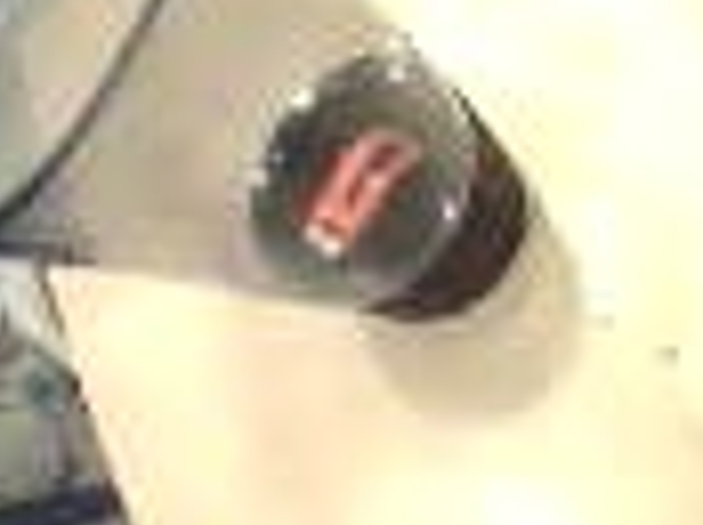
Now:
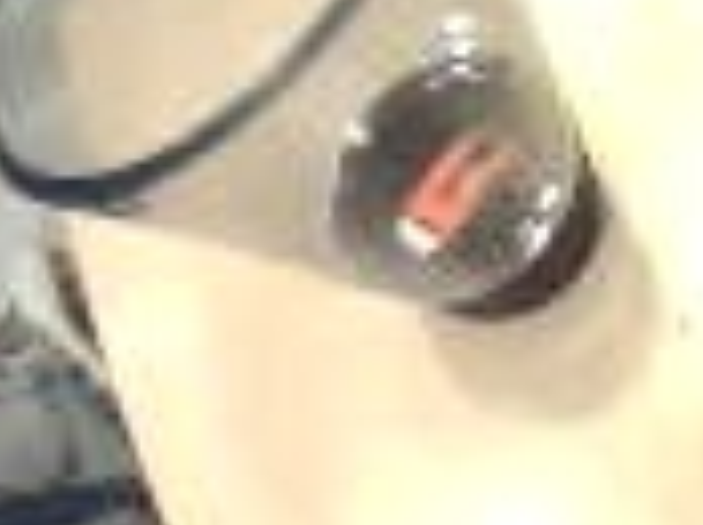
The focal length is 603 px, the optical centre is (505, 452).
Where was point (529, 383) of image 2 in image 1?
[460, 382]
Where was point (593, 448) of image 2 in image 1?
[526, 444]
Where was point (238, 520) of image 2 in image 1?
[197, 521]
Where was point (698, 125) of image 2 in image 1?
[624, 118]
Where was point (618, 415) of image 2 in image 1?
[548, 413]
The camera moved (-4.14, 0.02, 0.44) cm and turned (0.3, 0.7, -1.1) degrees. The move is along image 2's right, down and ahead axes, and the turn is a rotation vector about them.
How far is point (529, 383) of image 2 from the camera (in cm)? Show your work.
Match in image 1: (460, 382)
Lens distortion: small
Without the rotation = (460, 382) rotated by (-0.3, -0.7, 1.1) degrees = (454, 384)
Disparity in x = 454 - 529 = -75 px
Pixels from centre = 454 - 505 = -51 px
Depth = (focal length * move right - pixels from centre * move ahead) / disparity = (603 * (-4.14) - (-51) * 0.44) / (-75) = (-2496.42 - (-22.44)) / (-75) = -2473.98 / (-75) = 33.0 cm
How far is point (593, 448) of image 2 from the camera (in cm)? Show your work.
Match in image 1: (526, 444)
Lens distortion: small
Without the rotation = (526, 444) rotated by (-0.3, -0.7, 1.1) degrees = (519, 447)
Disparity in x = 519 - 593 = -74 px
Pixels from centre = 519 - 505 = 14 px
Depth = (focal length * move right - pixels from centre * move ahead) / disparity = (603 * (-4.14) - 14 * 0.44) / (-74) = (-2496.42 - 6.16) / (-74) = -2502.58 / (-74) = 33.8 cm
